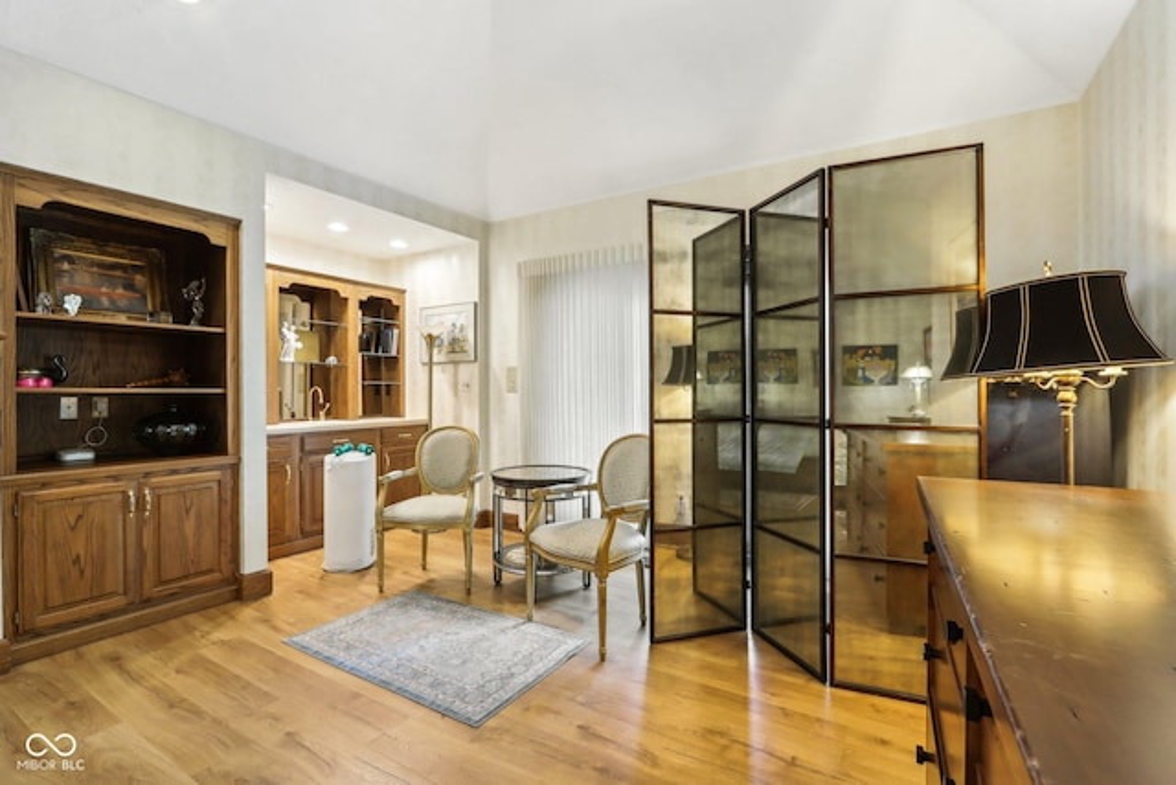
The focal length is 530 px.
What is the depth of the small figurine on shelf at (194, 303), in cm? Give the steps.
Edges: (195, 279), (194, 325)
Real size ≈ 28.1 cm
Size in the image = √((195 - 194)² + (325 - 279)²) = 46 px
Distance from the camera = focal length × real size / size in the image = 530 × 28.1 / 46 = 323.8 cm
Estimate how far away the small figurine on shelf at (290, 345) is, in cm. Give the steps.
Edges: (288, 323), (287, 363)
Real size ≈ 34.2 cm
Size in the image = √((288 - 287)² + (363 - 323)²) = 40 px
Distance from the camera = focal length × real size / size in the image = 530 × 34.2 / 40 = 453.1 cm
